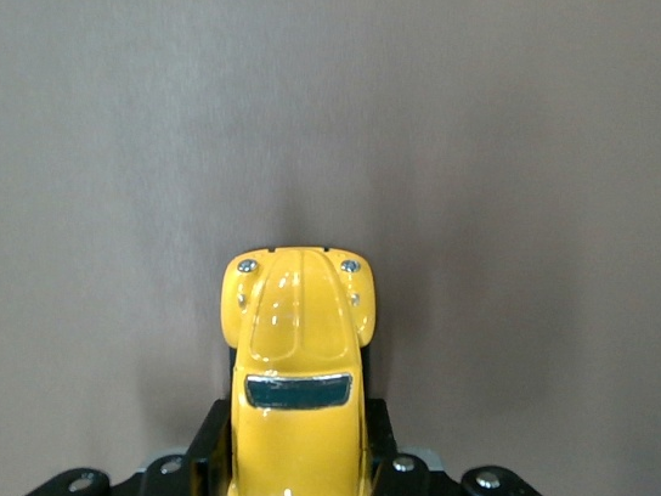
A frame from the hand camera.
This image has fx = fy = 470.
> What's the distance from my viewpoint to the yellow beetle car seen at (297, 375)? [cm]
Its depth is about 12.6 cm.
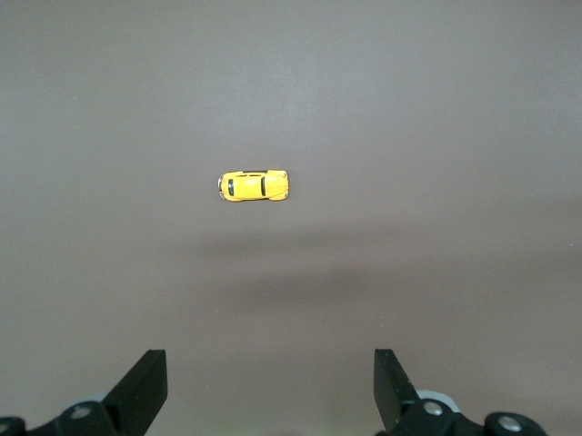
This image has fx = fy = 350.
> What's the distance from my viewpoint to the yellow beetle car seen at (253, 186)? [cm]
Its depth is about 54.0 cm.
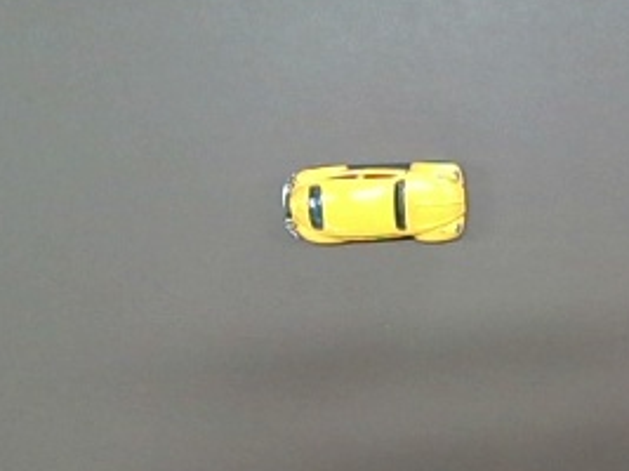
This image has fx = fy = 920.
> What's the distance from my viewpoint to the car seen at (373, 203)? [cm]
Its depth is about 54.2 cm.
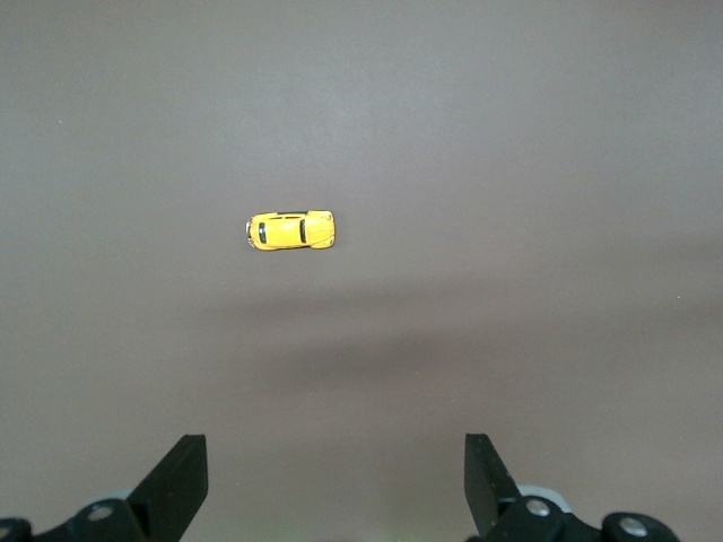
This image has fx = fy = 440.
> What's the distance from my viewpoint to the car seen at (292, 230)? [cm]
Its depth is about 53.8 cm.
